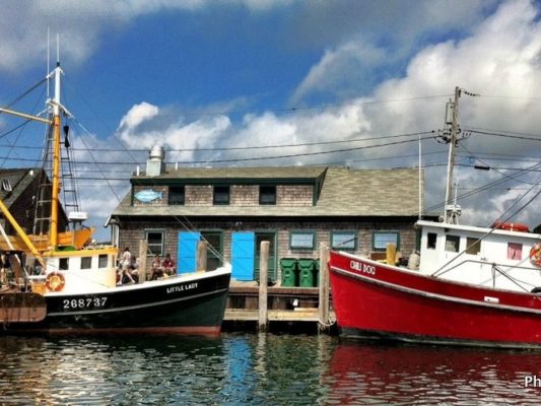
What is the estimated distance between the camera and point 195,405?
49.8 feet

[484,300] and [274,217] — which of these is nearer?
[484,300]

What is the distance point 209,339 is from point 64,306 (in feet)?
18.6

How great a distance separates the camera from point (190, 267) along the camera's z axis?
36.6 metres

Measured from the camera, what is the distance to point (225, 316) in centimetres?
2900

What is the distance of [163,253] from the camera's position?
1454 inches

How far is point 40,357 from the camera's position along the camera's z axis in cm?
2161

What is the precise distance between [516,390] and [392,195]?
19952mm

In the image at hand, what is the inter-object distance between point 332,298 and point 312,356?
5945 millimetres

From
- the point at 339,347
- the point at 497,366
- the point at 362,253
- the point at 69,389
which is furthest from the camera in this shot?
the point at 362,253

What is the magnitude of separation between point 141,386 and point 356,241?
19432 mm

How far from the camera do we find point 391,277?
2426 cm

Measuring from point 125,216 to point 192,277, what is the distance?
1124cm

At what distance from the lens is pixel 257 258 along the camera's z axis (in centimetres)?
3599

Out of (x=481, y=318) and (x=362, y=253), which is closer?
(x=481, y=318)

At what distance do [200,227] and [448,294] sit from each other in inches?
631

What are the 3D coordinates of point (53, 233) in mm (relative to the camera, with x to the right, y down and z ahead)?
(-8399, 1198, 28298)

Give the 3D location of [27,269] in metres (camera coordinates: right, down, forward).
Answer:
(-10.65, 2.92, 32.14)

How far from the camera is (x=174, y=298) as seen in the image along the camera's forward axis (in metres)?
27.4

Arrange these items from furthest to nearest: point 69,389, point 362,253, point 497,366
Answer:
point 362,253
point 497,366
point 69,389

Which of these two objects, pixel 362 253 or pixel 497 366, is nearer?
pixel 497 366

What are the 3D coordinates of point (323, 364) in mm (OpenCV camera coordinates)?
(1479, 4536, 20332)

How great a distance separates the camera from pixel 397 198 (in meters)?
36.1
